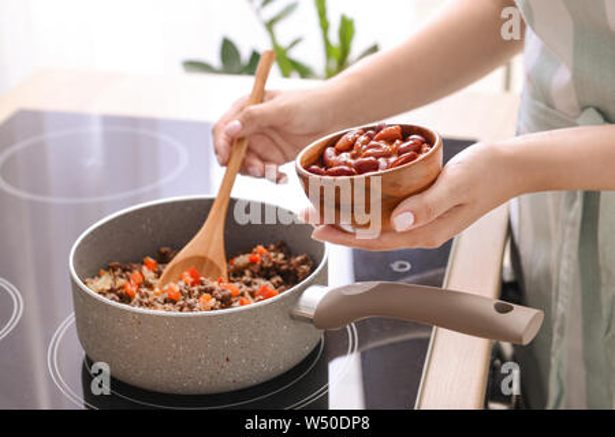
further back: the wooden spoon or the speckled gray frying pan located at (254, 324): The wooden spoon.
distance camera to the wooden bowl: 82 cm.
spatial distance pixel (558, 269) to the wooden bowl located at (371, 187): 32 cm.
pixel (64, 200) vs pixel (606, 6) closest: Pixel (606, 6).
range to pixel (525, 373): 119 cm.
